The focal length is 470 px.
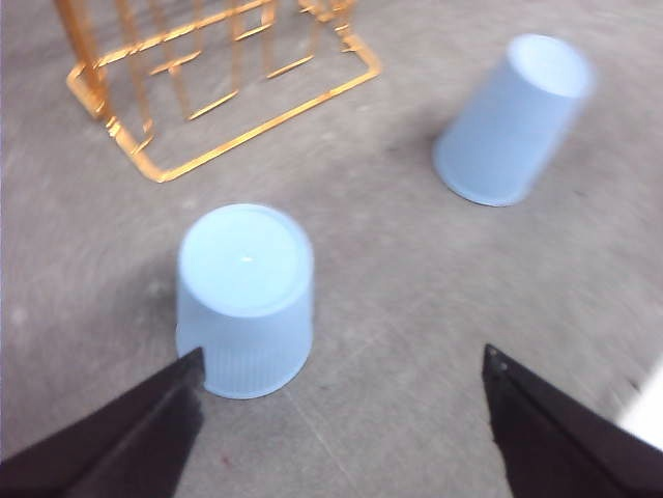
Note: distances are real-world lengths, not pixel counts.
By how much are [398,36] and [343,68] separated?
0.08 metres

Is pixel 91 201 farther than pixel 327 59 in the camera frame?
No

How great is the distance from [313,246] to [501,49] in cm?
31.2

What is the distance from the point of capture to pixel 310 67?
1.395 feet

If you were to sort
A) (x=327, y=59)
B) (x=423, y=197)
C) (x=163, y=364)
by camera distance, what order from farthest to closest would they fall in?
(x=327, y=59)
(x=423, y=197)
(x=163, y=364)

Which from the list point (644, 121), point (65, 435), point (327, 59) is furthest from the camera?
point (644, 121)

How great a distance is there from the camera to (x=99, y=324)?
292mm

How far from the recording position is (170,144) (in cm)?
36.1

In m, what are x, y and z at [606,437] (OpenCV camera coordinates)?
(0.045, 0.033, 0.082)

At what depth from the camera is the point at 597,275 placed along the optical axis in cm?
37.7

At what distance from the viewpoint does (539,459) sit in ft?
0.31

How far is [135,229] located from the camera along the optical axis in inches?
12.78

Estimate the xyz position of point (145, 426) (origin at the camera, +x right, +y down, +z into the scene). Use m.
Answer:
(-0.038, 0.034, 0.090)

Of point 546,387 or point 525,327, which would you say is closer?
point 546,387

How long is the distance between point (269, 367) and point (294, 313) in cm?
5.1

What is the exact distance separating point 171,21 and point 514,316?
382 mm

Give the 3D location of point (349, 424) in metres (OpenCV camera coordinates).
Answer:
(0.003, 0.108, 0.290)

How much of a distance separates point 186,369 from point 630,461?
0.291ft

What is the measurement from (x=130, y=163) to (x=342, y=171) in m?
0.16

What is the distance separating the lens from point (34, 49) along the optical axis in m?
0.38

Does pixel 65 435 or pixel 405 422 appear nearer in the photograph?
pixel 65 435

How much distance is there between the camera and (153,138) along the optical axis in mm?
361

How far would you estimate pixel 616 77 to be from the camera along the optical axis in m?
0.50
